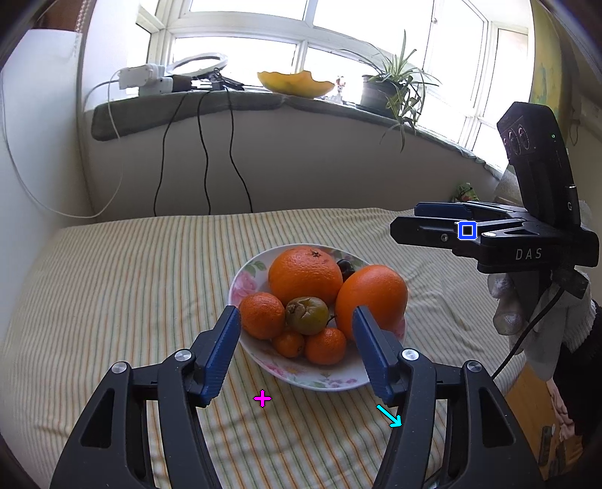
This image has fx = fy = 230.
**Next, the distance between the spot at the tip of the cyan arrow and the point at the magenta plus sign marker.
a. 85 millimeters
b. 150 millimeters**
b. 150 millimeters

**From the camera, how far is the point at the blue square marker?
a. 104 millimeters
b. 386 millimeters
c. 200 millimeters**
a. 104 millimeters

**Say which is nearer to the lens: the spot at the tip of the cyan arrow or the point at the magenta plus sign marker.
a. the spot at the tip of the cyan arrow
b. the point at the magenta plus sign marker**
a. the spot at the tip of the cyan arrow

